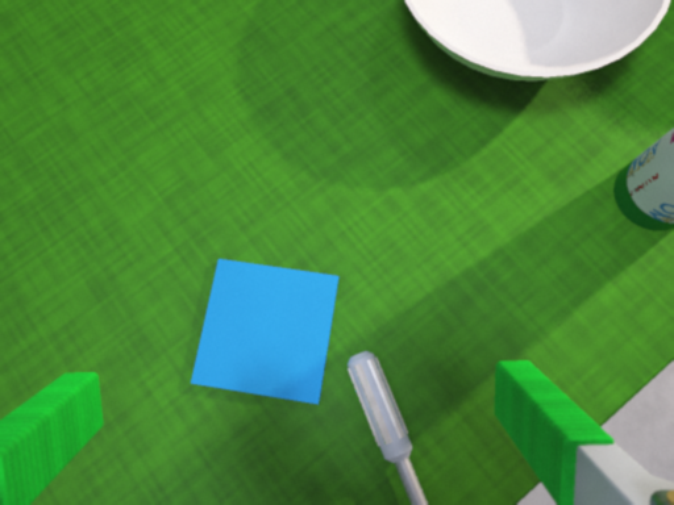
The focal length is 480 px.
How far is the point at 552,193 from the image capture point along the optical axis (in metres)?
0.29

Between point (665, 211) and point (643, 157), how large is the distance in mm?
31

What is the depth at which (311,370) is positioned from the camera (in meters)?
0.26

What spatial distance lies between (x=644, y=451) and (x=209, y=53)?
104.3 centimetres

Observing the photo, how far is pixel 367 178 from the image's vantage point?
11.62 inches

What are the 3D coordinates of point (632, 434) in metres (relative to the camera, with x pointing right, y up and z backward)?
(0.573, -0.354, -0.935)

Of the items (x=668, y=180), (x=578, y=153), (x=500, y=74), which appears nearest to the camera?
(x=668, y=180)

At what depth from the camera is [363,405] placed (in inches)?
9.88

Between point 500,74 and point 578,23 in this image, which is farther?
point 578,23

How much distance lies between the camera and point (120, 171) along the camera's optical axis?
30.3 cm

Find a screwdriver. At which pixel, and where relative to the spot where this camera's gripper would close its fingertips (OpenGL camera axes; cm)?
(385,420), offset (3.4, -4.8, -11.9)

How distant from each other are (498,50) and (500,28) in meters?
0.02

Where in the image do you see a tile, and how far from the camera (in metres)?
[266, 330], 0.270 metres

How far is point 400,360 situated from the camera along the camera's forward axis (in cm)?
26.7

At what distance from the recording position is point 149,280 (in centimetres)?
28.4

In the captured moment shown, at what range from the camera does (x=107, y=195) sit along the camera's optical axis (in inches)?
11.78

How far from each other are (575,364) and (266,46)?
273 mm

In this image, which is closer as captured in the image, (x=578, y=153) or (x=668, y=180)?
(x=668, y=180)

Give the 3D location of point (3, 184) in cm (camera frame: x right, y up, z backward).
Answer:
(-21.0, 4.3, -30.4)
